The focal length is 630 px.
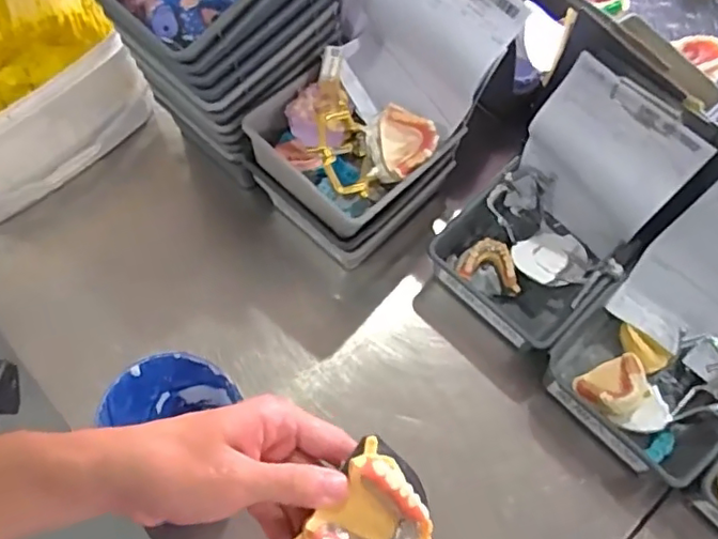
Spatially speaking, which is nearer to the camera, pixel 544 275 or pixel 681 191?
pixel 681 191

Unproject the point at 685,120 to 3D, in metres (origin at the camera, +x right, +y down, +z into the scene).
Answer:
(0.283, -0.129, 0.544)

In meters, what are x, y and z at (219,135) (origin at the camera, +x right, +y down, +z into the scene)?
(-0.138, -0.132, 0.620)

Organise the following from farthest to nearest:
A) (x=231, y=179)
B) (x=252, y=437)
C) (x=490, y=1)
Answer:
(x=231, y=179), (x=490, y=1), (x=252, y=437)

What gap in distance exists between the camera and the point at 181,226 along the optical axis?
2.406 feet

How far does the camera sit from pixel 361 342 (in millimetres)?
666

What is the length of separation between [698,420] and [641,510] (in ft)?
0.332

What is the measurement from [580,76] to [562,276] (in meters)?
0.204

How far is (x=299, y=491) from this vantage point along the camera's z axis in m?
0.322

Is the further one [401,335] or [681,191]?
[401,335]

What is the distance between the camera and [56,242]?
71.9 centimetres

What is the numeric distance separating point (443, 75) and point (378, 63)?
88mm

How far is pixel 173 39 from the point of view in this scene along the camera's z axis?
0.529 meters

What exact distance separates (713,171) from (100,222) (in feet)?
2.084

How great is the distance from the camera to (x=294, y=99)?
2.004 feet

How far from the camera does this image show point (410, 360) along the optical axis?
661 mm

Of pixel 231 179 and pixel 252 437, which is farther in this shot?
pixel 231 179

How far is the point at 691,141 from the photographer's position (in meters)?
0.548

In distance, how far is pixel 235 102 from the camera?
23.27 inches

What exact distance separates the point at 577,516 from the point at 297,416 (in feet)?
1.232

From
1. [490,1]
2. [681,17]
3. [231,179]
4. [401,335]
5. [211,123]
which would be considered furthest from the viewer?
[681,17]

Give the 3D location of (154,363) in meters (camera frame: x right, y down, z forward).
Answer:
(-0.185, 0.084, 0.567)

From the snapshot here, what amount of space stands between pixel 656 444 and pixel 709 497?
65mm
